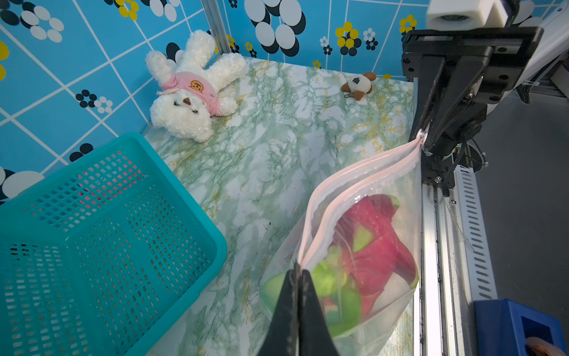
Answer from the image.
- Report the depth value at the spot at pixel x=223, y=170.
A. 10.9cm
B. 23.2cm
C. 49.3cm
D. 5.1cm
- C.
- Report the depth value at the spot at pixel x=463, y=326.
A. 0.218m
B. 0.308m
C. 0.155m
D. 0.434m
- B.
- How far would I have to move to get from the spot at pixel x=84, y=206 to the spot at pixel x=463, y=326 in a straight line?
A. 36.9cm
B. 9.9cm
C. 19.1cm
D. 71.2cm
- D.
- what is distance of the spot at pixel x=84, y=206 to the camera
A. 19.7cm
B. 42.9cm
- B.
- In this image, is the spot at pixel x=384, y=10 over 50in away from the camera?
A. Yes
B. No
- B.
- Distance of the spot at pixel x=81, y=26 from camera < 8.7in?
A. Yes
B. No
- B.
